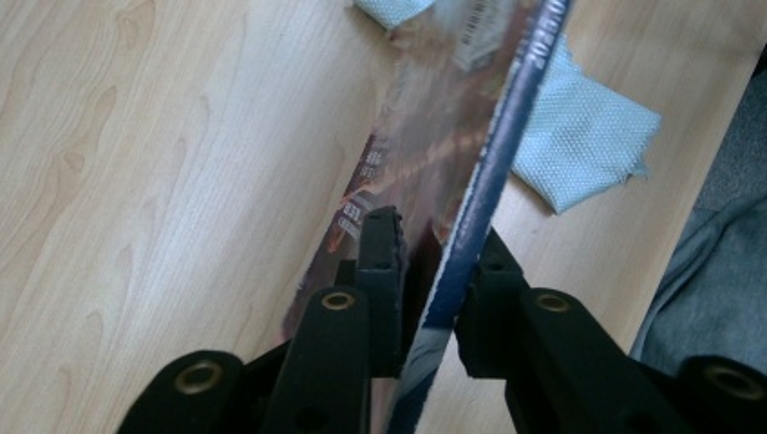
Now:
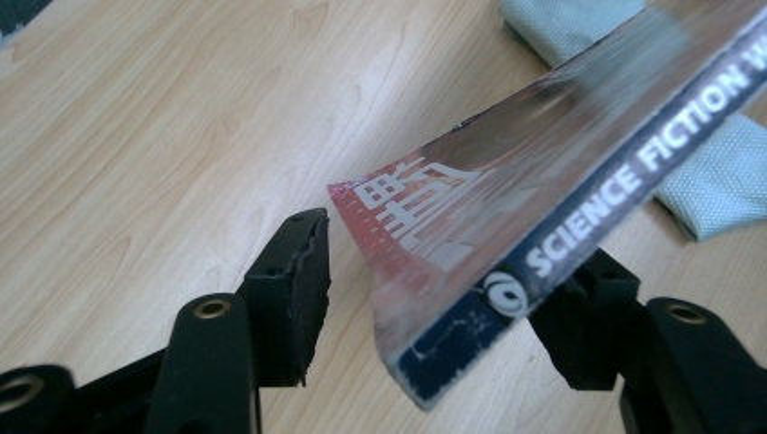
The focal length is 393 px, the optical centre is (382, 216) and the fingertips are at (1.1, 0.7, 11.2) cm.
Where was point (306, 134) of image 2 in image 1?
[159, 160]
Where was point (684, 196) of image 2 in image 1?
[541, 174]
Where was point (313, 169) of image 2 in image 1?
[174, 196]
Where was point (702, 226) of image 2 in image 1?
[559, 201]
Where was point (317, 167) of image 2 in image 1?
[177, 194]
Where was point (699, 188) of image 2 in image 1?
[554, 165]
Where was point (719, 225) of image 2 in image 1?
[574, 197]
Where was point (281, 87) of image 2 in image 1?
[121, 110]
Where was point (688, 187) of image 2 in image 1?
[544, 164]
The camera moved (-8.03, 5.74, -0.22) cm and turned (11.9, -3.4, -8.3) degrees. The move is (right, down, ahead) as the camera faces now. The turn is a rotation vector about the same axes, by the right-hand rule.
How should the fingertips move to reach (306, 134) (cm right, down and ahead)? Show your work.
In image 1: (159, 160)
Lens distortion: small
Without the rotation = (159, 160) rotated by (-11.9, 3.4, 8.3) degrees = (196, 214)
Disparity in x = 196 - 306 = -110 px
Pixels from centre = 196 - 382 = -186 px
Depth = (focal length * move right - pixels from centre * move ahead) / disparity = (393 * (-8.03) - (-186) * (-0.22)) / (-110) = (-3155.79 - 40.92) / (-110) = -3196.71 / (-110) = 29.1 cm
Right of the camera = (x - centre x) * depth / focal length = (306 - 382) * 29.1 / 393 = -5.6 cm
Down from the camera = (y - centre y) * depth / focal length = (134 - 216) * 29.1 / 393 = -6.1 cm
Offset = (right, down, depth) - fingertips = (-5.6, -6.1, 29.1) - (1.1, 0.7, 11.2) = (-6.7, -6.8, 17.9) cm
Between the fingers? no
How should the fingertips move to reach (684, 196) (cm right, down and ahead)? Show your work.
In image 1: (541, 174)
Lens distortion: small
Without the rotation = (541, 174) rotated by (-11.9, 3.4, 8.3) degrees = (568, 282)
Disparity in x = 568 - 684 = -116 px
Pixels from centre = 568 - 382 = 186 px
Depth = (focal length * move right - pixels from centre * move ahead) / disparity = (393 * (-8.03) - 186 * (-0.22)) / (-116) = (-3155.79 - (-40.92)) / (-116) = -3114.87 / (-116) = 26.9 cm
Right of the camera ≈ 21.0 cm
Down from the camera ≈ -1.4 cm
Offset = (right, down, depth) - fingertips = (21.0, -1.4, 26.9) - (1.1, 0.7, 11.2) = (19.9, -2.1, 15.7) cm
Between the fingers? no
